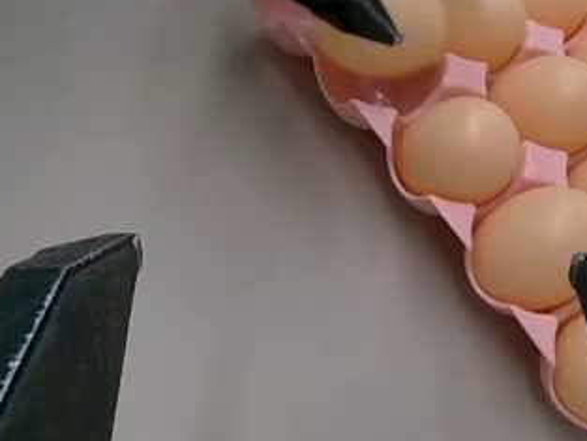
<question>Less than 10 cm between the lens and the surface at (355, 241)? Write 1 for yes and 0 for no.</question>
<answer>0</answer>
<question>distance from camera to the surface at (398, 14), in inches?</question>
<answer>10.2 in</answer>
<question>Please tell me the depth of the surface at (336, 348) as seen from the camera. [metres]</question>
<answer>0.249 m</answer>
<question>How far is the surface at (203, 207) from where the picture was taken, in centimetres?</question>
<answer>26.5 cm</answer>
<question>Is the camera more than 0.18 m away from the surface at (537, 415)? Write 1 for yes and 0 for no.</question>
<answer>1</answer>
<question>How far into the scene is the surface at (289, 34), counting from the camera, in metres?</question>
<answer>0.284 m</answer>
